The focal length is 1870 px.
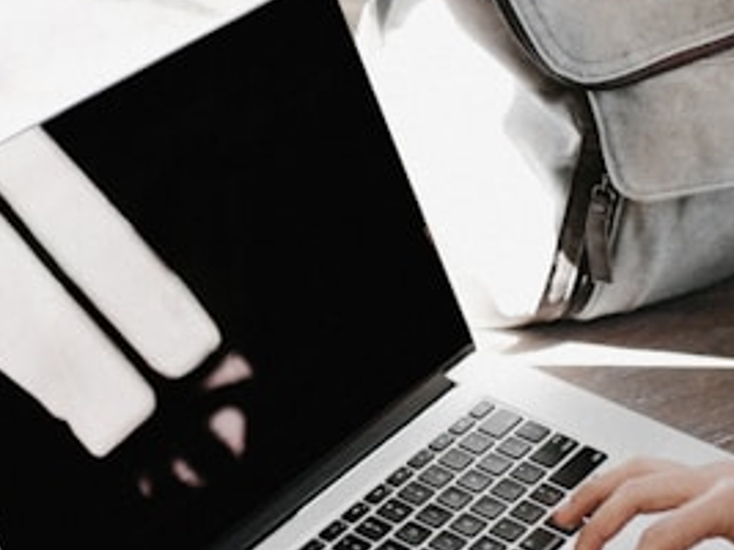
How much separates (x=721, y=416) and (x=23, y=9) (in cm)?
58

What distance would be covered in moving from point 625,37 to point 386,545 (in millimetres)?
334

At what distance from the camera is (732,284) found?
123 cm

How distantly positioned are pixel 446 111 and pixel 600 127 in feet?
0.42

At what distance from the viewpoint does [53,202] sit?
3.07ft

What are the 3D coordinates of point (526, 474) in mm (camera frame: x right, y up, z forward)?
(87, -109, 1018)

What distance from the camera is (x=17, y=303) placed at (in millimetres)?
908

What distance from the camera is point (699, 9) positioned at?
1105 mm

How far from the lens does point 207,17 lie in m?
1.43

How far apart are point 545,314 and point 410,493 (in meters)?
0.20

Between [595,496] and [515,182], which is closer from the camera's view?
[595,496]

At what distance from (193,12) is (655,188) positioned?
18.2 inches

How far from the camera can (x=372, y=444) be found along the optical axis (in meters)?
1.03

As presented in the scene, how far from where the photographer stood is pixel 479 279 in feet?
3.87

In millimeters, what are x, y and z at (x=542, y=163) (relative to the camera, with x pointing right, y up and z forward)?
(106, 67, 1123)

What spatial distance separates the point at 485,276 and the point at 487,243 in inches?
0.9

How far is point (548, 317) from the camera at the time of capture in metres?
1.16

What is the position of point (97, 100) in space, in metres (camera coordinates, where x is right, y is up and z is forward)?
(-0.14, 0.09, 0.95)

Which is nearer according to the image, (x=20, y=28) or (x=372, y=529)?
(x=372, y=529)

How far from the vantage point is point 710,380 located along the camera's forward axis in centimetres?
112

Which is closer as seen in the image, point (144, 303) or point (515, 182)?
point (144, 303)
